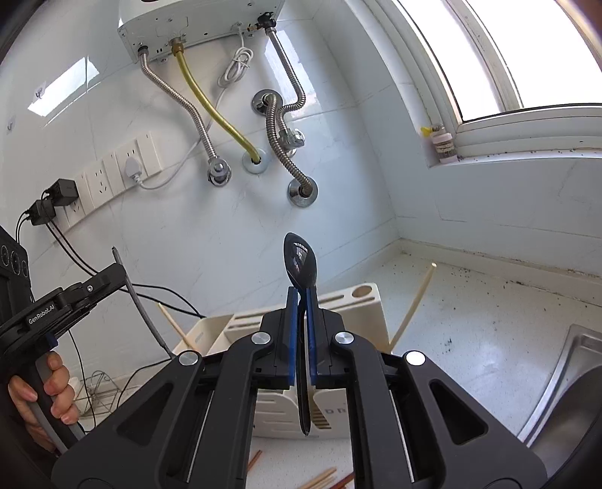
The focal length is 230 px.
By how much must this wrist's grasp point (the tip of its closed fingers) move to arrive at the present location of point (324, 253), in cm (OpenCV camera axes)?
(5.3, -0.6, 39.1)

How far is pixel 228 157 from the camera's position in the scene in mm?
422

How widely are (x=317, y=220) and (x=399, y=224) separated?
0.771 feet

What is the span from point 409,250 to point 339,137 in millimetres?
335

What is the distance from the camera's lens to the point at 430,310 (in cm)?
34.8

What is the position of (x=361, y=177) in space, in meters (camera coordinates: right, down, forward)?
(0.145, -0.147, 0.528)

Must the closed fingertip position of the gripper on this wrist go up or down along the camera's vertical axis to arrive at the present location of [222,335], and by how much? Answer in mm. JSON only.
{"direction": "down", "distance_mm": 61}

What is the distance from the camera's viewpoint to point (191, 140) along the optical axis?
0.389 m

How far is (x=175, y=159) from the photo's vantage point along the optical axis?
15.12 inches

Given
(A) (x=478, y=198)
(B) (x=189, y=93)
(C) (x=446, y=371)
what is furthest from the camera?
(B) (x=189, y=93)

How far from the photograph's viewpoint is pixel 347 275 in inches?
21.33

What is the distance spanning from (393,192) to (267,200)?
313 millimetres

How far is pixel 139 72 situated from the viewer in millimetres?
315

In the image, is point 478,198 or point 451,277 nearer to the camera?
point 478,198

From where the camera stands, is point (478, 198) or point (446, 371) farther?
point (478, 198)

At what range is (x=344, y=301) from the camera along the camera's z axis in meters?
0.195

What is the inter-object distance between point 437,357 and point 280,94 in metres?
0.568

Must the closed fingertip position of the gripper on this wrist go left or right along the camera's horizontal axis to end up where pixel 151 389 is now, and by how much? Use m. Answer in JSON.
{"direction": "left", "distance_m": 0.047}

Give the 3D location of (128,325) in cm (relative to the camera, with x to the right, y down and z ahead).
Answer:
(-38.7, 19.3, 38.6)

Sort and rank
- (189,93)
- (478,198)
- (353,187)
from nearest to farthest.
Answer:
(478,198)
(189,93)
(353,187)

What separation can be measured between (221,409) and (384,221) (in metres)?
0.576

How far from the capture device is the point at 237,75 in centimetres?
36.0

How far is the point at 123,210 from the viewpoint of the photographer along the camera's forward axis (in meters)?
0.361

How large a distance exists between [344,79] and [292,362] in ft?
2.019

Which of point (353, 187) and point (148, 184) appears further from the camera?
point (353, 187)

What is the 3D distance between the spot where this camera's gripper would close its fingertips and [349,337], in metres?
0.051

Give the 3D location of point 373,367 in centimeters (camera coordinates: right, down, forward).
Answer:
(2.4, 4.2, 6.5)
